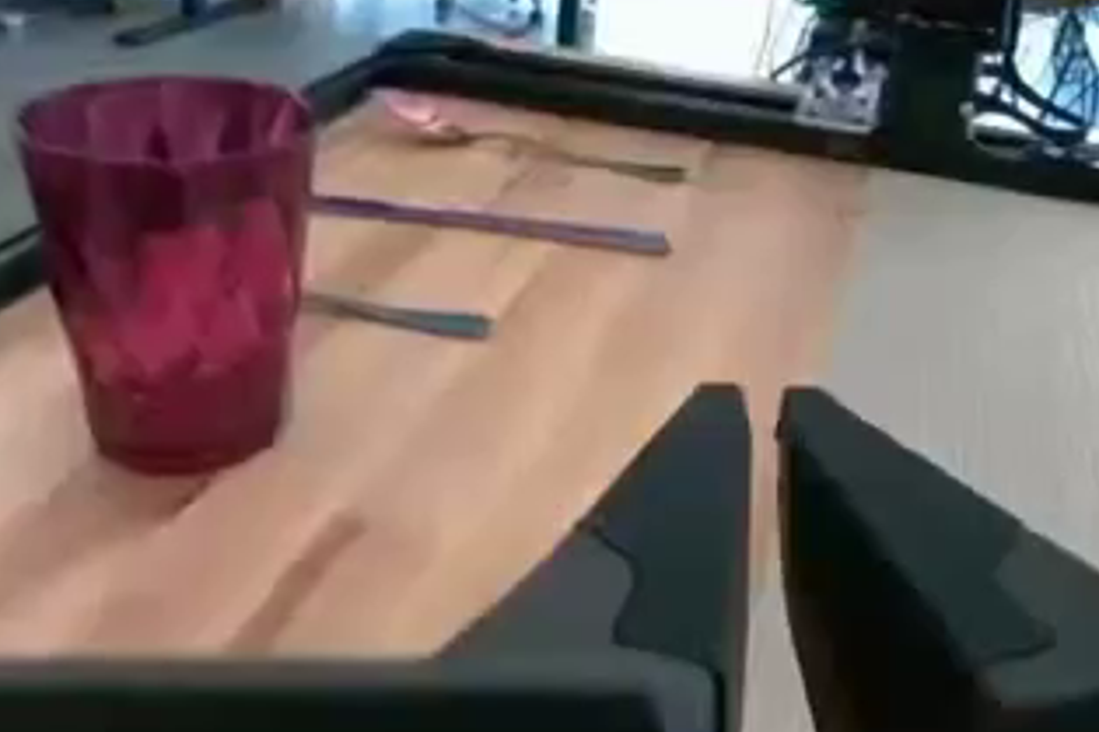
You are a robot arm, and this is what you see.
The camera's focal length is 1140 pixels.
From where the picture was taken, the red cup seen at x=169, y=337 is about 0.352 meters away.
